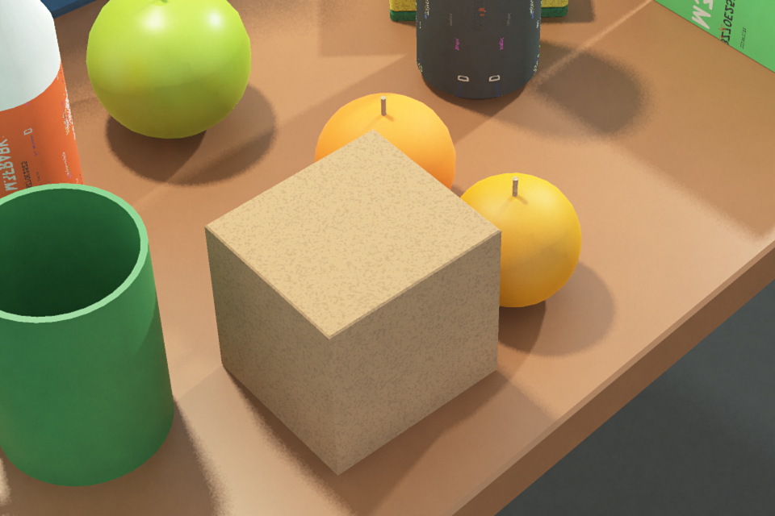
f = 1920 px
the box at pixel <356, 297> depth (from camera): 30.4 inches
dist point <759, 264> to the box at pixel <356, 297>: 9.3 inches
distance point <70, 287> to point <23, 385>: 3.0 inches
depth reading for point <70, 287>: 33.1 inches
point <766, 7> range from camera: 38.5 inches
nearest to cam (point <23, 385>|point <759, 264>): point <23, 385>
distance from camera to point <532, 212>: 33.5 inches
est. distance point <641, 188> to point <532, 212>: 4.3 inches
